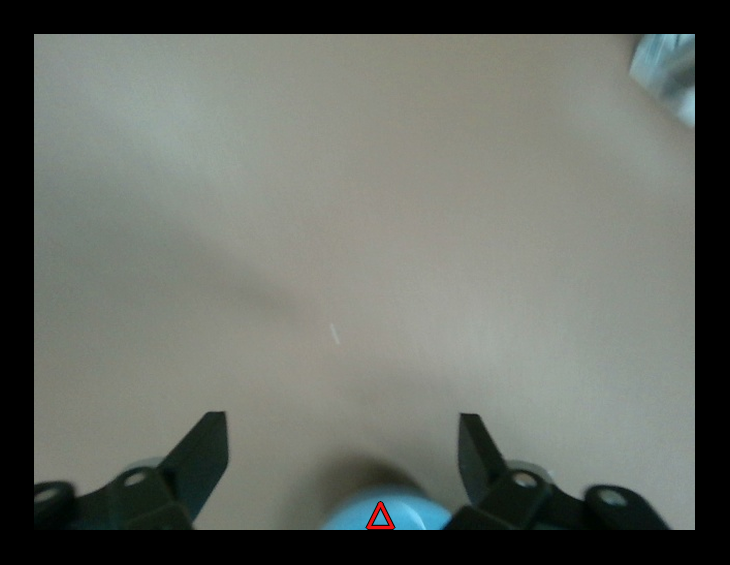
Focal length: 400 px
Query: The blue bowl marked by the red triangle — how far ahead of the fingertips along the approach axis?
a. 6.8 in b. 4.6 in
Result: b.
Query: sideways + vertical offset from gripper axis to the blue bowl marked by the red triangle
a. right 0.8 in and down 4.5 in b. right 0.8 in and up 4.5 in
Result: a.
